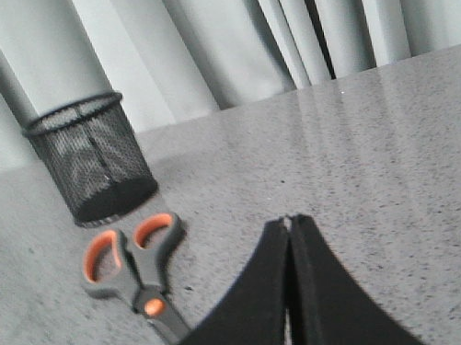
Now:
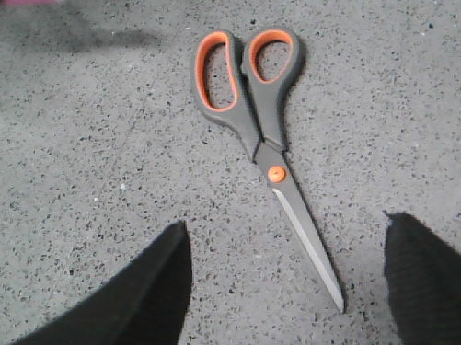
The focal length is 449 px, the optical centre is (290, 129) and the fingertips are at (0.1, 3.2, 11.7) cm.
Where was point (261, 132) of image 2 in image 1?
[140, 283]
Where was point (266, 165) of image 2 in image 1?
[144, 303]
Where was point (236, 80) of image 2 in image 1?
[119, 256]
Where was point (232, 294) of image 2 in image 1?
out of view
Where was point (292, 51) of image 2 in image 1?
[171, 223]
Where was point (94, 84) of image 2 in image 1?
out of view
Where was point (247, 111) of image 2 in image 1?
[129, 273]
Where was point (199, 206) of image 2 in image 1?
out of view
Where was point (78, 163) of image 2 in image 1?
out of view
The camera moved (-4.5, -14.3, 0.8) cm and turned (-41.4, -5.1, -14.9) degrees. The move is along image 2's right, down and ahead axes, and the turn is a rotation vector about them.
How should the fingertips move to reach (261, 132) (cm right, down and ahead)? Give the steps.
Same point in image 1: (140, 283)
Lens distortion: small
With the camera's turn undone = (140, 283) rotated by (41.4, 5.1, 14.9) degrees = (187, -94)
Shift in y = -94 - 132 = -226 px
Pixels from centre = -94 - 129 = -223 px
Depth = (focal length * move down - pixels from centre * move ahead) / shift = (449 * (-14.3) - (-223) * 0.8) / (-226) = (-6420.7 - (-178.4)) / (-226) = -6242.3 / (-226) = 27.6 cm
Right of the camera = (x - centre x) * depth / focal length = (261 - 290) * 27.6 / 449 = -1.8 cm
Down from the camera = (y - centre y) * depth / focal length = (132 - 129) * 27.6 / 449 = 0.2 cm
Offset = (right, down, depth) - fingertips = (-1.8, 0.2, 27.6) - (0.1, 3.2, 11.7) = (-1.9, -3.0, 15.9) cm
Between the fingers? no
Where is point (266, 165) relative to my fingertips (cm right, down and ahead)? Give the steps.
Same point in image 1: (144, 303)
Lens distortion: small
With the camera's turn undone = (144, 303) rotated by (41.4, 5.1, 14.9) degrees = (190, -72)
Shift in y = -72 - 165 = -237 px
Pixels from centre = -72 - 129 = -201 px
Depth = (focal length * move down - pixels from centre * move ahead) / shift = (449 * (-14.3) - (-201) * 0.8) / (-237) = (-6420.7 - (-160.8)) / (-237) = -6259.9 / (-237) = 26.4 cm
Right of the camera = (x - centre x) * depth / focal length = (266 - 290) * 26.4 / 449 = -1.4 cm
Down from the camera = (y - centre y) * depth / focal length = (165 - 129) * 26.4 / 449 = 2.1 cm
Offset = (right, down, depth) - fingertips = (-1.4, 2.1, 26.4) - (0.1, 3.2, 11.7) = (-1.5, -1.1, 14.7) cm
Between the fingers? no
